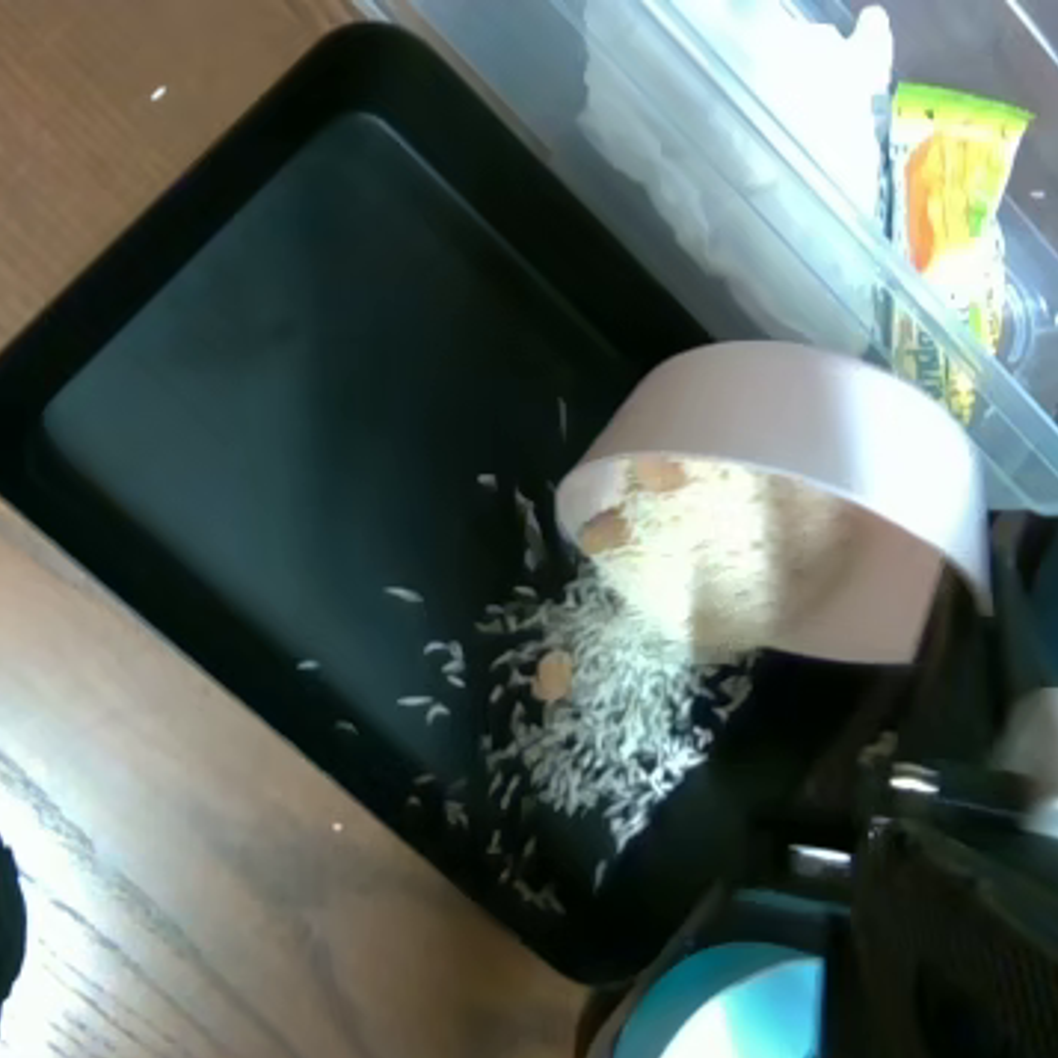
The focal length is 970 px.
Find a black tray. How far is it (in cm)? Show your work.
Location: (336, 342)
Endpoints: (265, 715), (678, 302)
Size in pixels = sqrt((678 - 265)**2 + (715 - 302)**2) = 584 px
Physical size ~ 19.4 cm
Depth = focal length * physical size / size in pixels = 970 * 19.4 / 584 = 32.2 cm
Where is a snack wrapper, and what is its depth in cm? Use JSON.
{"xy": [952, 128], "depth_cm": 33.8}
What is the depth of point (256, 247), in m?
0.322
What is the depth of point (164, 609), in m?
0.310
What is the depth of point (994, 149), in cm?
34.3
